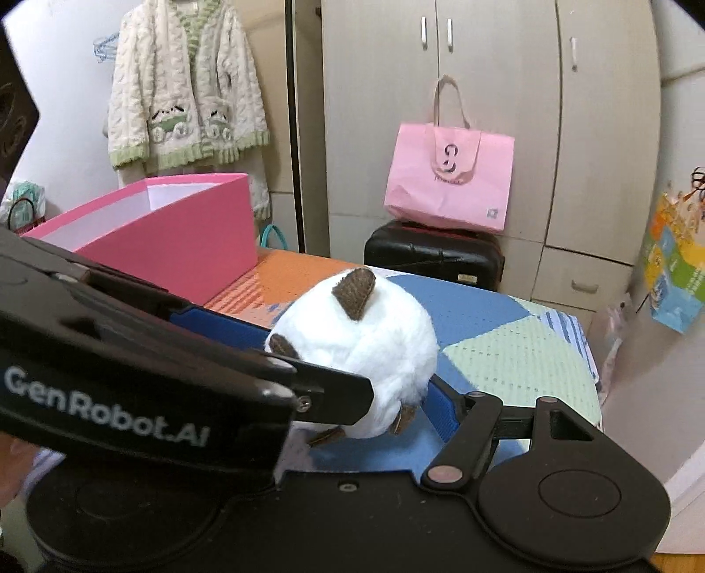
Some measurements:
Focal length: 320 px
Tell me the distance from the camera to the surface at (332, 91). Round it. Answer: 83 centimetres.
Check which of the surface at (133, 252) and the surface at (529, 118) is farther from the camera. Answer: The surface at (529, 118).
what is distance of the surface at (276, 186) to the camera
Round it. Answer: 121 centimetres.
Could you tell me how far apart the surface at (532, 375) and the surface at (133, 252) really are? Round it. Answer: 32 centimetres.
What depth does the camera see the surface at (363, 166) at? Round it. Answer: 93 centimetres.
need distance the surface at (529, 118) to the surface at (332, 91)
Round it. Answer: 57 centimetres.
